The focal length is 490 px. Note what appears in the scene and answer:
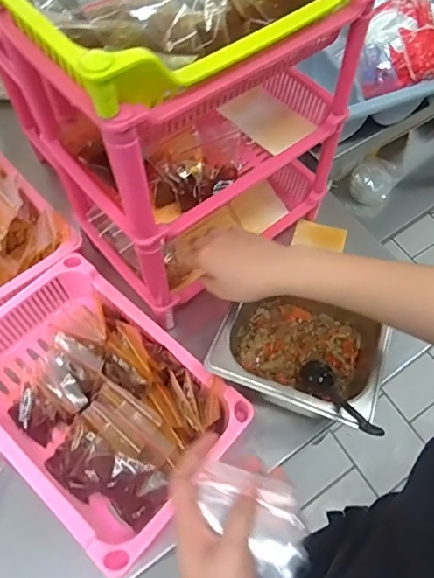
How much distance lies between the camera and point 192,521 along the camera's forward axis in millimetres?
372

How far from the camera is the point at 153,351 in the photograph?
0.58 m

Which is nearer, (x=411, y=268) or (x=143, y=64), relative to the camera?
(x=143, y=64)

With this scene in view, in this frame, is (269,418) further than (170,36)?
Yes

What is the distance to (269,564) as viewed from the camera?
1.217ft

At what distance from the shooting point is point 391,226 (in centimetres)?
178.8

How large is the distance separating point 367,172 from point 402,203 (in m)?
0.32

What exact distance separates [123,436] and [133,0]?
1.348ft

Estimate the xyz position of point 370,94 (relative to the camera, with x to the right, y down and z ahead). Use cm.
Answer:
(26.2, -33.2, 78.7)

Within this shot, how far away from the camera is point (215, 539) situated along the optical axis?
14.38 inches

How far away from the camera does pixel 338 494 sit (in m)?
1.39

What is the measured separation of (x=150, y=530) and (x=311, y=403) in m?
0.19

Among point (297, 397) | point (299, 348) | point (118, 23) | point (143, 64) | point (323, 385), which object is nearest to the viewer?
point (143, 64)

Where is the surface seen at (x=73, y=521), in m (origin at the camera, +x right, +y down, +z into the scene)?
(-0.134, 0.219, 0.504)

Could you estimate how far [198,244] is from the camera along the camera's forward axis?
1.800 ft

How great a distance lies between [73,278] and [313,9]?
423 millimetres

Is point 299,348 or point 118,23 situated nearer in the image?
point 118,23

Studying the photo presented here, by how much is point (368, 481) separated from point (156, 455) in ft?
3.41

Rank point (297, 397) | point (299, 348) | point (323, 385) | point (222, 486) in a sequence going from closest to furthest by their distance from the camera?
point (222, 486) < point (297, 397) < point (323, 385) < point (299, 348)

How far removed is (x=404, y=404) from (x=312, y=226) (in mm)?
944

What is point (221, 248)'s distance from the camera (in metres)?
0.50

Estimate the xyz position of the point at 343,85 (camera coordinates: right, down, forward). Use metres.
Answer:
(0.140, -0.225, 0.512)

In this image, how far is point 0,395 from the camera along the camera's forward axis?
606 mm
